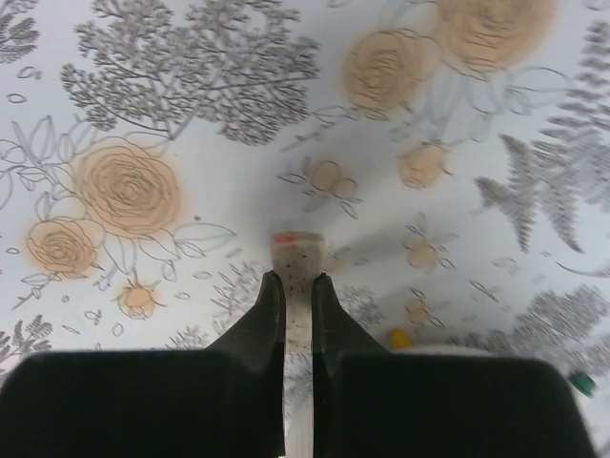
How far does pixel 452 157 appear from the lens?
14.8 cm

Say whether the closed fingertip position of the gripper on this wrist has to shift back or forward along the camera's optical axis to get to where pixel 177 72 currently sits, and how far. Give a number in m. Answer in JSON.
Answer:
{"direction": "back", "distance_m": 0.023}

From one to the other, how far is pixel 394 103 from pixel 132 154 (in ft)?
0.32

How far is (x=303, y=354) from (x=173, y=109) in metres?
0.13

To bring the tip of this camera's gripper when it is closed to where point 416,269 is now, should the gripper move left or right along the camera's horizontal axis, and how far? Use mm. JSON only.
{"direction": "right", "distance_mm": 53}

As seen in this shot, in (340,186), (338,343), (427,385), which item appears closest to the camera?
(427,385)

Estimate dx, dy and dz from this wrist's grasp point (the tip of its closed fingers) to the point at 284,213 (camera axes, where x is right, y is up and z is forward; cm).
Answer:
(-0.7, 2.7, 0.6)

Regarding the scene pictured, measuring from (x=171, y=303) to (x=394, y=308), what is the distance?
108mm

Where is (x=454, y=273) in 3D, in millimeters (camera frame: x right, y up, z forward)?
(71, -19, 178)

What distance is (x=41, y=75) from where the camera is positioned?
0.405ft

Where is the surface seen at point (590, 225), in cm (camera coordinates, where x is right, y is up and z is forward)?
(13.1, 0.3, 17.0)

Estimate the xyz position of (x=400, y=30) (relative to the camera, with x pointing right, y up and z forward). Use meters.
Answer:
(0.032, 0.068, 0.124)

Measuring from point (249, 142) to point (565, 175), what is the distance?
0.13 metres

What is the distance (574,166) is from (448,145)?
0.06 meters

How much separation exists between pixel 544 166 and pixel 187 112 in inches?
5.63

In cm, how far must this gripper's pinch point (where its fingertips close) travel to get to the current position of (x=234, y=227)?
3.6

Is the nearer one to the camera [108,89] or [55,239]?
[108,89]

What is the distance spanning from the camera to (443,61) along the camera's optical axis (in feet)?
0.43

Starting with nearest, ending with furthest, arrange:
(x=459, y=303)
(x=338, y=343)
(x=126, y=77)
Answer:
(x=338, y=343) → (x=126, y=77) → (x=459, y=303)

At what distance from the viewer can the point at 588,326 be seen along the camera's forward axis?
203 millimetres

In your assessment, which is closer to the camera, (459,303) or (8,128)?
(8,128)

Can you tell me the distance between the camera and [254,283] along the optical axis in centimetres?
17.3

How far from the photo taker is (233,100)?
13.2cm

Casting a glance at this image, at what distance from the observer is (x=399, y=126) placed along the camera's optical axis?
0.461ft

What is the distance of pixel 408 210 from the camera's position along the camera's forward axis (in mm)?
159

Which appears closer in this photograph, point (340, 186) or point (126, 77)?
point (126, 77)

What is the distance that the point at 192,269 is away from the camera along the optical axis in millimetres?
166
